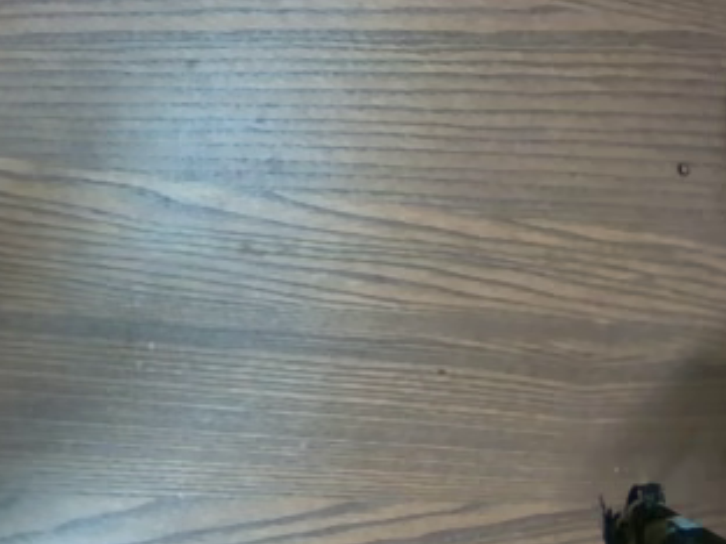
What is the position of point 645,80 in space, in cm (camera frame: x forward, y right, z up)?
(45.9, 16.0, 11.0)

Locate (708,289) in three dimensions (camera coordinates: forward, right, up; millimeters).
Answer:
(486, 205, -11)

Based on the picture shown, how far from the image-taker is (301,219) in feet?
1.293

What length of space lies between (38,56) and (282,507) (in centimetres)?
26.2

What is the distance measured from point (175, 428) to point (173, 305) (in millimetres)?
64

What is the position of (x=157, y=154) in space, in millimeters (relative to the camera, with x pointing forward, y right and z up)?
(366, -103, 58)

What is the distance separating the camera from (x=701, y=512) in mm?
498

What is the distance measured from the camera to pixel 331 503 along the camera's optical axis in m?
0.413

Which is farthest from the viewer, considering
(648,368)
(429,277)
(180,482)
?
(648,368)

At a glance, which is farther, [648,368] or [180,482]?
[648,368]

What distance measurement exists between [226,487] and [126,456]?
0.055 m

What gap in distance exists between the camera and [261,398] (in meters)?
0.395

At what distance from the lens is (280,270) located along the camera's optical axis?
15.44 inches

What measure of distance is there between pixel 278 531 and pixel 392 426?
0.274ft

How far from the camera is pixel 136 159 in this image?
0.362 meters

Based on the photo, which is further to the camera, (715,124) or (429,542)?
(715,124)

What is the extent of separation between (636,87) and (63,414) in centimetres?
36.4

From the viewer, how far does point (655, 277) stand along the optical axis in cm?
47.2

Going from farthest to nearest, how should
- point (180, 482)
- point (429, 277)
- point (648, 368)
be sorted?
point (648, 368) → point (429, 277) → point (180, 482)

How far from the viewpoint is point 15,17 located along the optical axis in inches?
13.28

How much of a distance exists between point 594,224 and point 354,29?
0.584 feet

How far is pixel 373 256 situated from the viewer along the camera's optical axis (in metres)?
0.410
